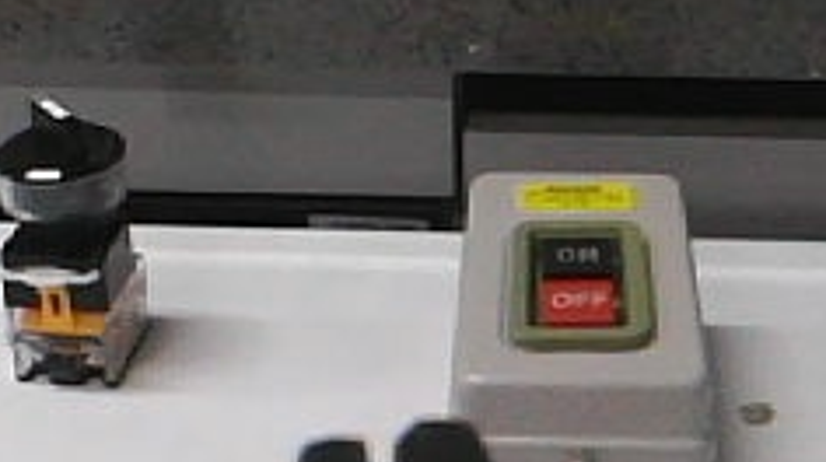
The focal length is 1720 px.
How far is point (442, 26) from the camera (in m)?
0.503
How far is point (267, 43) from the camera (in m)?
0.512
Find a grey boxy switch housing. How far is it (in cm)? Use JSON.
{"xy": [582, 369], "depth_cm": 38.0}
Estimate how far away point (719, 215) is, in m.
0.535
